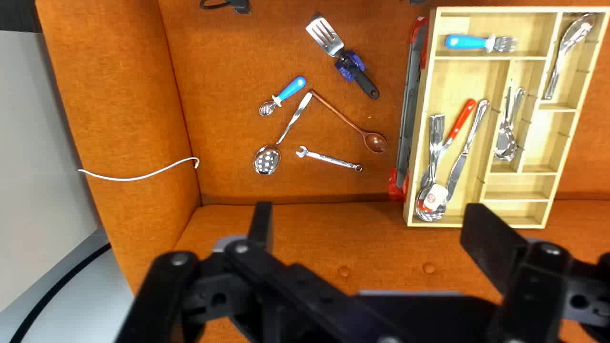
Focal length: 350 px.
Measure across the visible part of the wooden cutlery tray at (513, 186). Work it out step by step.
True span ~ 26.6 cm
Edge pixels: (417, 103), (575, 126)
Span in the image = sqrt((575 - 417)**2 + (126 - 103)**2) = 160 px
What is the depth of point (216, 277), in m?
0.110
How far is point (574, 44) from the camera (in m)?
0.577
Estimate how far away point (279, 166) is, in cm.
83.4
